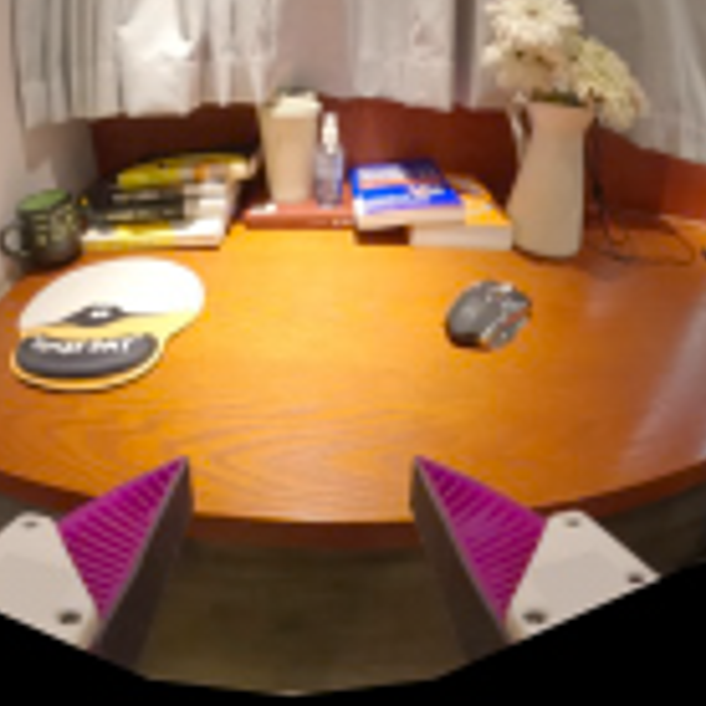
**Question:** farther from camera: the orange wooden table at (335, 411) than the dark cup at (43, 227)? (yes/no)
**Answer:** No

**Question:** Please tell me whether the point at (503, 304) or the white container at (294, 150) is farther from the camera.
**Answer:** The white container at (294, 150)

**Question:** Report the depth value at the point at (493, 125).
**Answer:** ~68.3 centimetres

